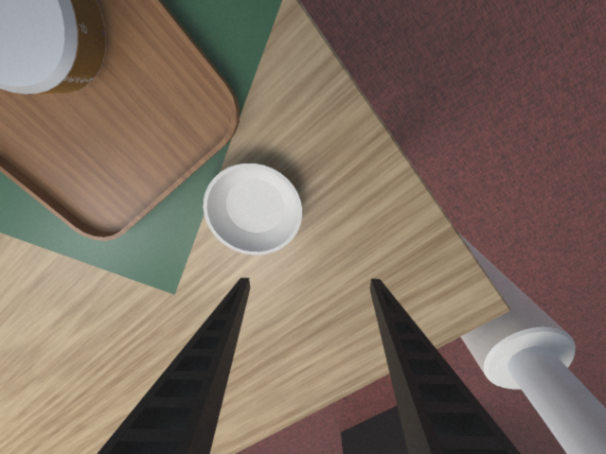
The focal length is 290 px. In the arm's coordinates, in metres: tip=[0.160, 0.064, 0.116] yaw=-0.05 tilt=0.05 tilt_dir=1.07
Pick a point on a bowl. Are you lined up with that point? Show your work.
Bowl: pixel (252, 209)
Going straight down, the gripper lands at: (307, 203)
Error right in the image ≈ -0.046 m
Error up in the image ≈ -0.003 m
Image right, in the arm's axes = (cos(yaw), sin(yaw)) = (cos(-0.05), sin(-0.05)) = (0.999, -0.050)
Image up, in the arm's axes = (-sin(yaw), cos(yaw)) = (0.050, 0.999)
Move = error right · image right + error up · image up = -0.046 · (0.999, -0.050) + (-0.003) · (0.050, 0.999) = (-0.046, -0.001) m
Goal = tip + move = (0.160, 0.064) + (-0.046, -0.001) = (0.114, 0.063) m
Length of the move = √((-0.046)² + (-0.001)²) = 0.046 m
Lined up (within 0.02 m)? 0.046 ≥ 0.02, so no
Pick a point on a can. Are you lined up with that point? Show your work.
Can: pixel (50, 45)
Going straight down, the gripper lands at: (307, 203)
Error right in the image ≈ -0.146 m
Error up in the image ≈ 0.111 m
Image right, in the arm's axes = (cos(yaw), sin(yaw)) = (cos(-0.05), sin(-0.05)) = (0.999, -0.050)
Image up, in the arm's axes = (-sin(yaw), cos(yaw)) = (0.050, 0.999)
Move = error right · image right + error up · image up = -0.146 · (0.999, -0.050) + 0.111 · (0.050, 0.999) = (-0.140, 0.118) m
Goal = tip + move = (0.160, 0.064) + (-0.140, 0.118) = (0.020, 0.182) m
Length of the move = √((-0.140)² + 0.118²) = 0.183 m
Lined up (within 0.02 m)? 0.183 ≥ 0.02, so no
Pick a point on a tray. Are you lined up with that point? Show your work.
Tray: pixel (120, 125)
Going straight down, the gripper lands at: (307, 203)
Error right in the image ≈ -0.138 m
Error up in the image ≈ 0.064 m
Image right, in the arm's axes = (cos(yaw), sin(yaw)) = (cos(-0.05), sin(-0.05)) = (0.999, -0.050)
Image up, in the arm's axes = (-sin(yaw), cos(yaw)) = (0.050, 0.999)
Move = error right · image right + error up · image up = -0.138 · (0.999, -0.050) + 0.064 · (0.050, 0.999) = (-0.135, 0.071) m
Goal = tip + move = (0.160, 0.064) + (-0.135, 0.071) = (0.025, 0.135) m
Length of the move = √((-0.135)² + 0.071²) = 0.153 m
Lined up (within 0.02 m)? 0.153 ≥ 0.02, so no
